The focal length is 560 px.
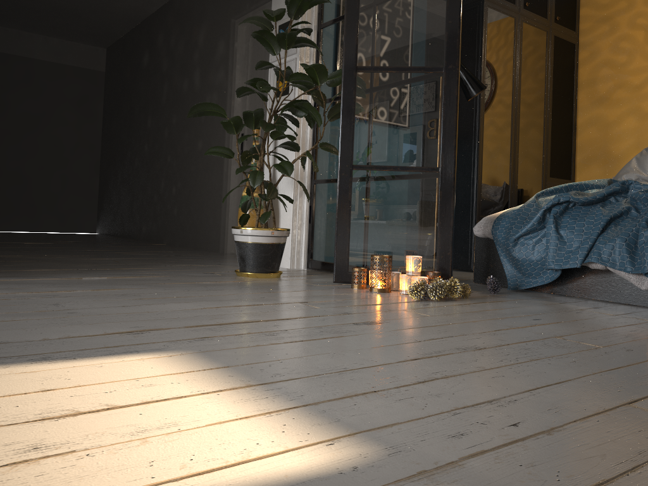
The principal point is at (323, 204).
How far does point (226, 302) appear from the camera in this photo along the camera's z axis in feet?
7.47

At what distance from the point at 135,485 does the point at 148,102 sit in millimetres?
7137

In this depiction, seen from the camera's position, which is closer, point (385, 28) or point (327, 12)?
point (385, 28)

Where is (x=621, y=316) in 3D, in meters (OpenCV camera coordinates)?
(1.27, 0.48, 2.38)

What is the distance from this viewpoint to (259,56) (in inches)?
209

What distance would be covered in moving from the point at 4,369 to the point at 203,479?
2.31 feet

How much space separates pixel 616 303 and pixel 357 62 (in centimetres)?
186

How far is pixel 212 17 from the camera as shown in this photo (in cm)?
588

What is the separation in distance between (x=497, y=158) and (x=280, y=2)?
212 centimetres

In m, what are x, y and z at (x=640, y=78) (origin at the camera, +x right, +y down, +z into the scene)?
(2.75, -1.09, 4.86)

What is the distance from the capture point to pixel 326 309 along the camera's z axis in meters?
2.23

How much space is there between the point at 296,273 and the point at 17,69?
682cm

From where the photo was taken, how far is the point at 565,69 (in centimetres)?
516

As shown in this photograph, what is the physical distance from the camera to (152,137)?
714 cm

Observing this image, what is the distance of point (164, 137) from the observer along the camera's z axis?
6800 mm

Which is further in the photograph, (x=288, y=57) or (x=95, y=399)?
(x=288, y=57)

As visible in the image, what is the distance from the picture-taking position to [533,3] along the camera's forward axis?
486 cm

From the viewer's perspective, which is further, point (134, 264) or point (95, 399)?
point (134, 264)

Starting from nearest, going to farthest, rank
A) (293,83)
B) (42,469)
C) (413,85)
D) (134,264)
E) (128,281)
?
(42,469), (128,281), (413,85), (293,83), (134,264)

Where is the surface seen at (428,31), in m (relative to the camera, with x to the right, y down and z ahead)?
(0.58, -0.96, 3.10)

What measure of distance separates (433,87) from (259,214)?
1.28 meters

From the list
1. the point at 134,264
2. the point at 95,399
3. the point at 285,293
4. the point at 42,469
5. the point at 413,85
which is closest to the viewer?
the point at 42,469

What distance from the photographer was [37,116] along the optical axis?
27.9 feet
